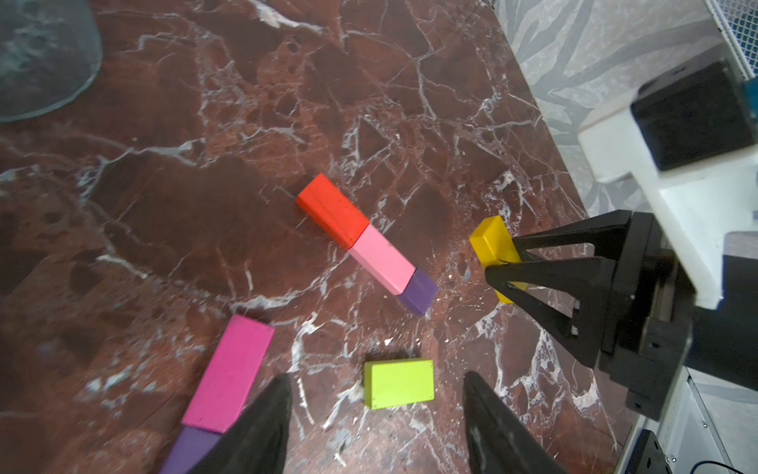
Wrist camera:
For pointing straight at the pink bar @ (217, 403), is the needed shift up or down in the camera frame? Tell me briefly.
Direction: down.
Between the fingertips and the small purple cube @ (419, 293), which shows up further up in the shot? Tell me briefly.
In the shot, the small purple cube @ (419, 293) appears further up.
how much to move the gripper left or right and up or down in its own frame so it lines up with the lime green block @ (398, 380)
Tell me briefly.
It's 1.8 cm right and 10.8 cm down.
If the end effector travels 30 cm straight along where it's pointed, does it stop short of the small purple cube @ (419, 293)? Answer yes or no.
No.
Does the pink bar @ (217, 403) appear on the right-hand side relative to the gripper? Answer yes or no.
No.
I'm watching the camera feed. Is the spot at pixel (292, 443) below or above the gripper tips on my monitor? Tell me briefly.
The spot at pixel (292, 443) appears below the gripper tips in the 2D image.
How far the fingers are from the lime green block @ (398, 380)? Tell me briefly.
Something like 13.6 cm.
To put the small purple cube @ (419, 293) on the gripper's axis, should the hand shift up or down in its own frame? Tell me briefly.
It's down.
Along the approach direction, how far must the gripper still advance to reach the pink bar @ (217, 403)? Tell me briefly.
Approximately 3.8 cm.
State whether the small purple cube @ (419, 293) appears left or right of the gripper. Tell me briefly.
From what I can see, right.
